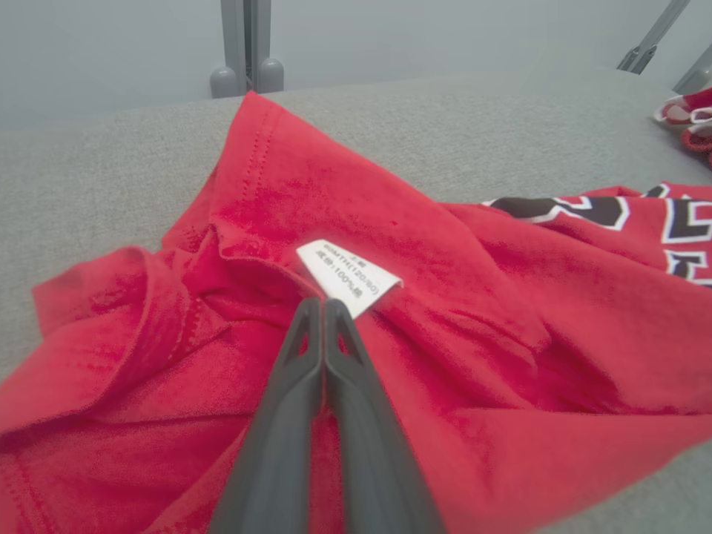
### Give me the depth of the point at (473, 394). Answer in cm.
12.0

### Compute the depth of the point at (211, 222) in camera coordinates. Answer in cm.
13.6

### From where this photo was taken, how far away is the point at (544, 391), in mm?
136

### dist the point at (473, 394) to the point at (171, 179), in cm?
18.1

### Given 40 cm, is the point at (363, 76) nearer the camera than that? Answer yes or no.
No.

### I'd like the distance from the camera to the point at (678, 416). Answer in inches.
5.1

